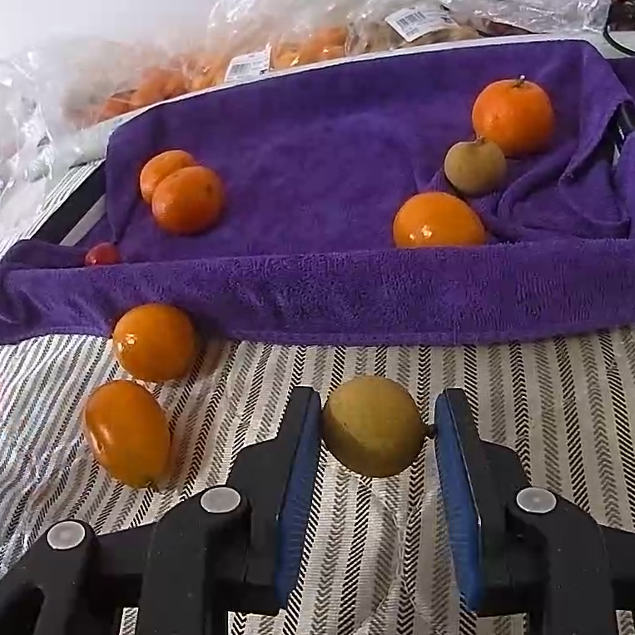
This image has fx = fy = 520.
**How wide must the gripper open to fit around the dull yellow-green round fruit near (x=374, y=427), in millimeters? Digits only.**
25

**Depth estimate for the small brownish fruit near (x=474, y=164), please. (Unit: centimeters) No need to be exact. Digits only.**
22

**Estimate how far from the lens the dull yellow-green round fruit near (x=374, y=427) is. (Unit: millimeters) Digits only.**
112

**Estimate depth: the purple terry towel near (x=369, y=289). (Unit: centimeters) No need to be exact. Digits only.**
17

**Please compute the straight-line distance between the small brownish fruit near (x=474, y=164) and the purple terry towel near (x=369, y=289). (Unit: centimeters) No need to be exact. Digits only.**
9

